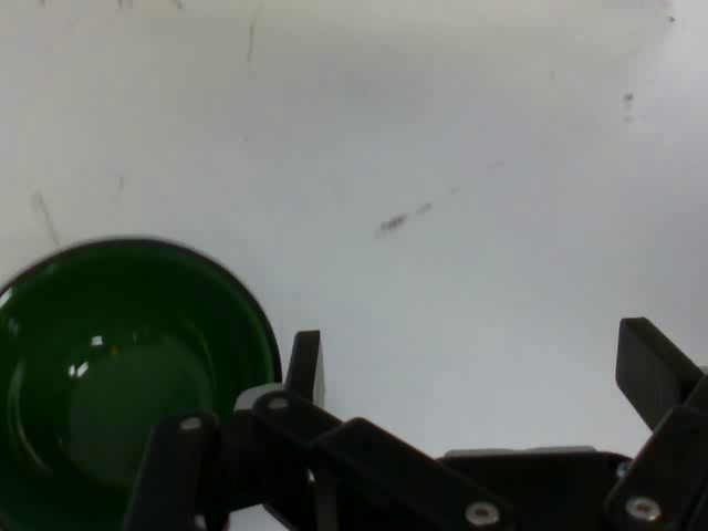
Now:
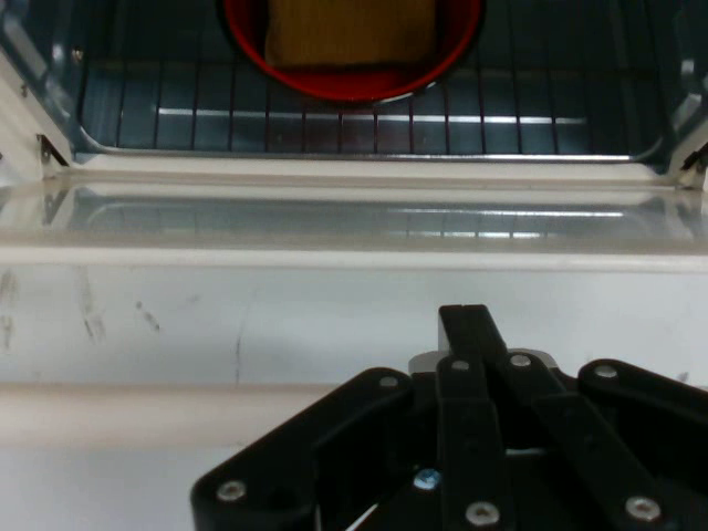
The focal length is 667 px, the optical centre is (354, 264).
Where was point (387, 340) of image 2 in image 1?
[390, 44]
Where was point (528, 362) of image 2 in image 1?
on the gripper
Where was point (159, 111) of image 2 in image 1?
out of view
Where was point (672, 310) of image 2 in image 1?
[625, 49]
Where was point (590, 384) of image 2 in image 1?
on the gripper
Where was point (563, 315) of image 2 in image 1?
[538, 43]
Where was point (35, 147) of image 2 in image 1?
out of view
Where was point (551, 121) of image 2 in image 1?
out of view
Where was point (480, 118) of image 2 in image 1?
out of view
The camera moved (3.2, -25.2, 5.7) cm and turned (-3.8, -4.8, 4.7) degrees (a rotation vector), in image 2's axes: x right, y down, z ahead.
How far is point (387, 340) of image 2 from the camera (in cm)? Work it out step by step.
Same point in image 1: (390, 44)
Lens distortion: small
Corrected for the turn = (390, 44) rotated by (3.8, 4.8, -4.7) degrees = (427, -13)
Disparity in y = -13 - 340 = -353 px
Pixels from centre = -13 - 264 = -277 px
Depth = (focal length * move down - pixels from centre * move ahead) / disparity = (667 * (-25.2) - (-277) * 5.7) / (-353) = (-16808.4 - (-1578.9)) / (-353) = -15229.5 / (-353) = 43.1 cm
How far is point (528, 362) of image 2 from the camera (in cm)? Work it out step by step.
Same point in image 1: it moves with the camera, so can't triangulate
Estimated depth ≈ 15.0 cm
